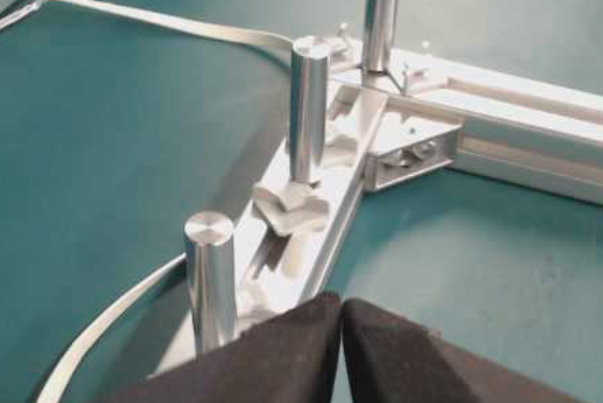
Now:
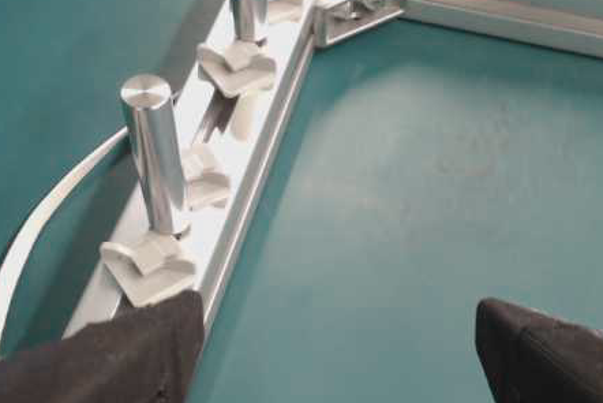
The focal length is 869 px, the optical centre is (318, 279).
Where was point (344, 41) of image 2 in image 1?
[392, 187]
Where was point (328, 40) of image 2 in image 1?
[377, 185]
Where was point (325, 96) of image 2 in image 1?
[372, 239]
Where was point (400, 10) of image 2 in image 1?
[448, 160]
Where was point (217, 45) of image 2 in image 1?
[272, 185]
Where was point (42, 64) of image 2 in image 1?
[97, 195]
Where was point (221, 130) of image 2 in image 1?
[271, 268]
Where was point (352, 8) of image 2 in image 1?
[402, 156]
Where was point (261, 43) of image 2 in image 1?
[315, 185]
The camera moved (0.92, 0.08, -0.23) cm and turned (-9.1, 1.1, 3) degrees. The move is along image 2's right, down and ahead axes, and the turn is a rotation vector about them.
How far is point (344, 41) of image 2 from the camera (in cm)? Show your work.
In image 1: (392, 187)
Lens distortion: small
Corrected for the turn = (392, 187) rotated by (9.1, -1.1, -3) degrees = (368, 41)
Parallax in x = 368 - 344 = 24 px
Pixels from centre = 368 - 318 = 50 px
Depth = (focal length * move right - pixels from centre * move ahead) / parallax = (869 * 0.92 - 50 * (-0.23)) / 24 = (799.48 - (-11.5)) / 24 = 810.98 / 24 = 33.8 cm
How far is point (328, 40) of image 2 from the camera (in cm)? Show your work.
In image 1: (377, 185)
Lens distortion: small
Corrected for the turn = (377, 185) rotated by (9.1, -1.1, -3) degrees = (353, 39)
Parallax in x = 353 - 328 = 25 px
Pixels from centre = 353 - 318 = 35 px
Depth = (focal length * move right - pixels from centre * move ahead) / parallax = (869 * 0.92 - 35 * (-0.23)) / 25 = (799.48 - (-8.05)) / 25 = 807.53 / 25 = 32.3 cm
